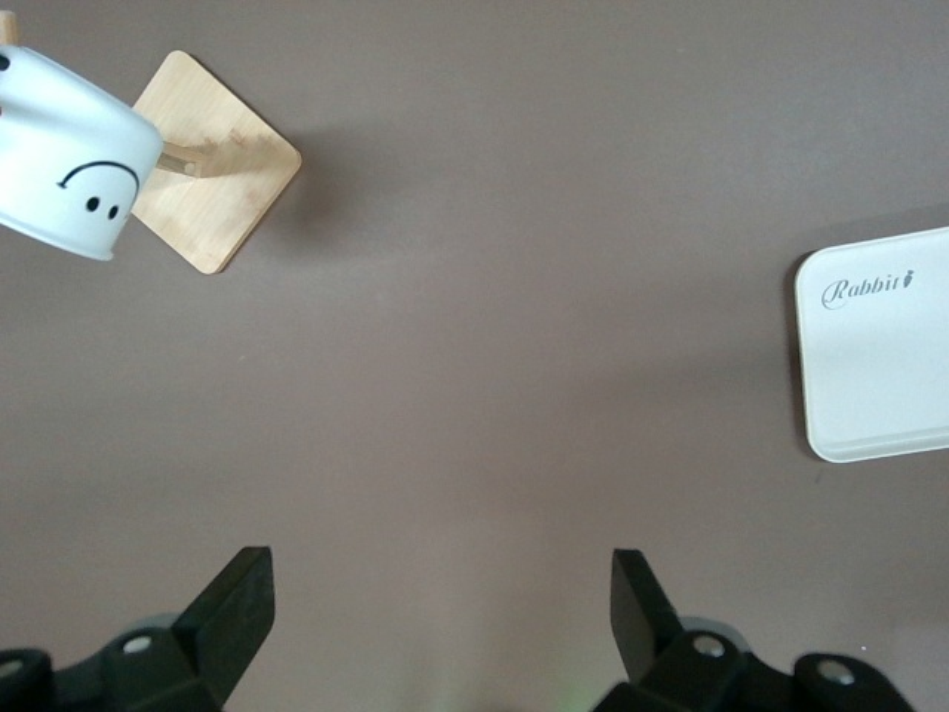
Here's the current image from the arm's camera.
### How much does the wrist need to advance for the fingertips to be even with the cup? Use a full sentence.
Only counting the approach direction, the cup is forward of the fingertip plane by 16.3 cm.

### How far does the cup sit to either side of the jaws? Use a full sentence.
Compared with the fingertips, the cup sits off to the side by 20.9 cm to the left.

